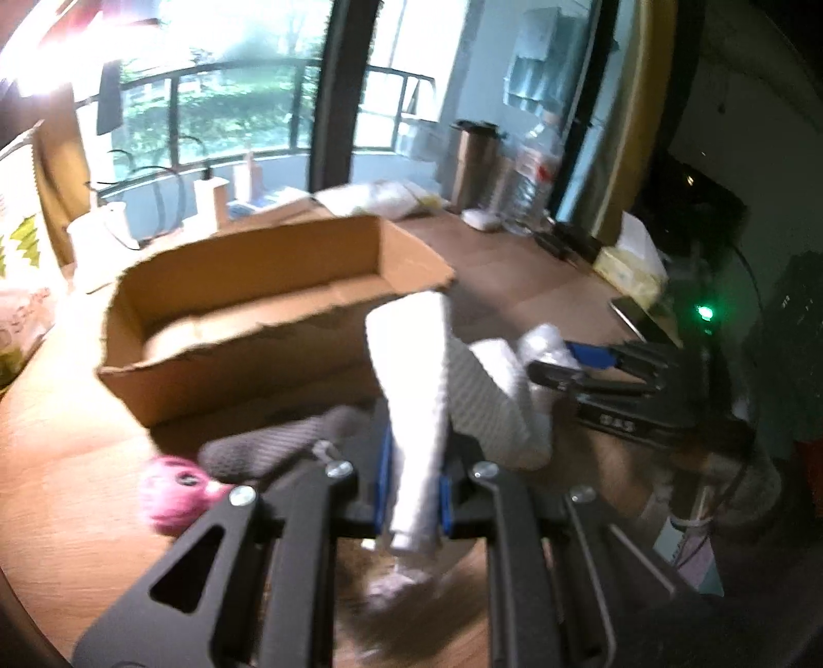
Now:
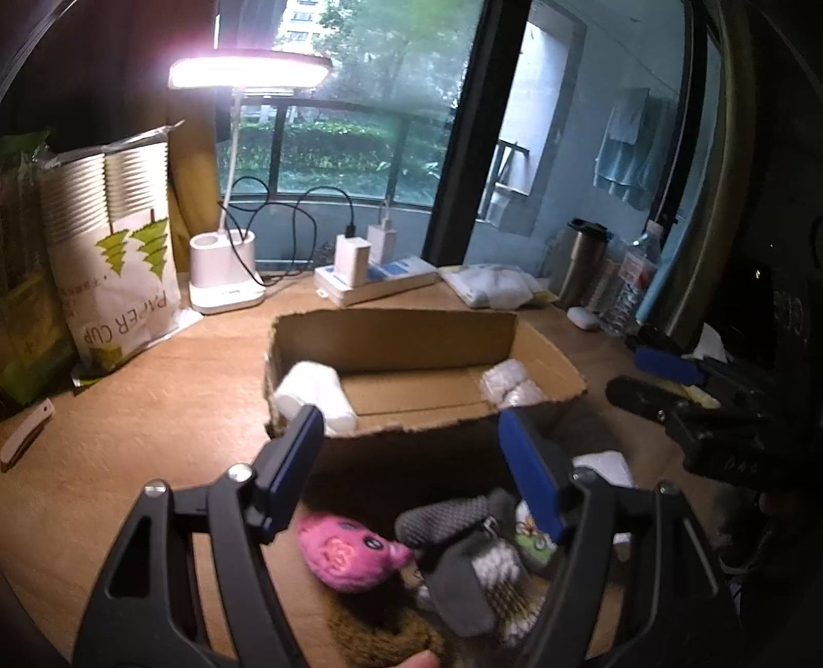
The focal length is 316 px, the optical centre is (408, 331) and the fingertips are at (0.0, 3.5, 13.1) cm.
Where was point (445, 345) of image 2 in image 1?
[298, 261]
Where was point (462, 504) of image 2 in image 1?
[287, 428]
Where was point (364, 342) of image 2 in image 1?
[217, 276]
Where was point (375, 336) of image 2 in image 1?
[225, 267]
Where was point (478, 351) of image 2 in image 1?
[341, 262]
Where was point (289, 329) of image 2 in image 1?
[138, 280]
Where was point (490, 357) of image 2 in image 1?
[357, 267]
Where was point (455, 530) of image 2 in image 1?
[279, 458]
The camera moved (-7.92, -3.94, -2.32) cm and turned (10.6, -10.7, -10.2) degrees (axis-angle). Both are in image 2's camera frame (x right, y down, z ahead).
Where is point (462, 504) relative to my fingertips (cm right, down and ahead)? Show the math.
In image 1: (287, 428)
Lens distortion: too large to triangulate
Depth by eye ≈ 17.6 cm
Right of the camera ≈ 3.4 cm
Down from the camera ≈ 11.0 cm
From the fingertips = (right, down, depth) - fingertips = (3.4, 11.0, 17.6) - (0.0, 3.5, 13.1) = (3.4, 7.5, 4.5) cm
Is that point where the fingertips would close? no
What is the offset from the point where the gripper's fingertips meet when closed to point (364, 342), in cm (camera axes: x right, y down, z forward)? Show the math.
In image 1: (217, 276)
Lens distortion: too large to triangulate
Depth by eye ≈ 29.8 cm
Right of the camera = (x - centre x) × depth / focal length = (364 - 408) × 29.8 / 316 = -4.1 cm
Down from the camera = (y - centre y) × depth / focal length = (342 - 331) × 29.8 / 316 = 1.0 cm
From the fingertips = (right, down, depth) - fingertips = (-4.1, 1.0, 29.8) - (0.0, 3.5, 13.1) = (-4.1, -2.5, 16.7) cm
Is that point where the fingertips would close? no
